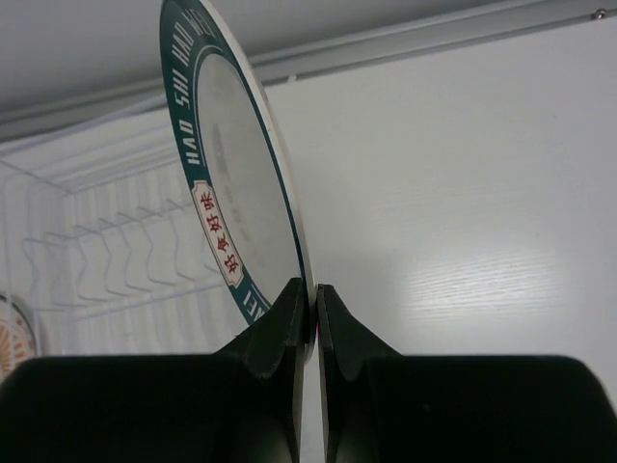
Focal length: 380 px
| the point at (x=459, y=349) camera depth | 400 mm. |
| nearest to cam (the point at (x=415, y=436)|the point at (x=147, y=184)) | The point at (x=415, y=436). |
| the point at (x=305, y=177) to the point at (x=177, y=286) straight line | 208 mm. |
